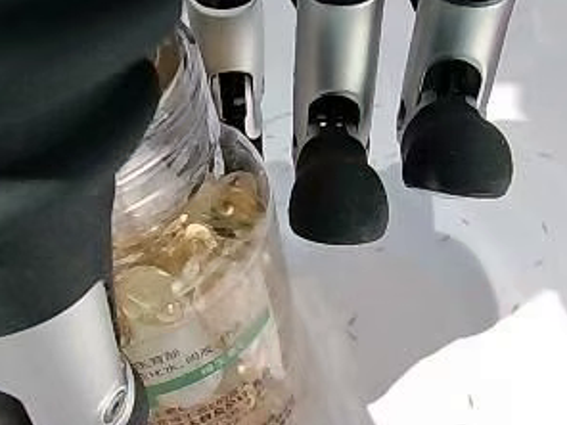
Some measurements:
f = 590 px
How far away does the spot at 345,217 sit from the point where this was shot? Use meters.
0.120m
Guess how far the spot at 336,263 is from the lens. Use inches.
6.7in
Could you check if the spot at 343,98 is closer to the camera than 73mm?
no
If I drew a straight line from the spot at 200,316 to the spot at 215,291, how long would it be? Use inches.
0.2in
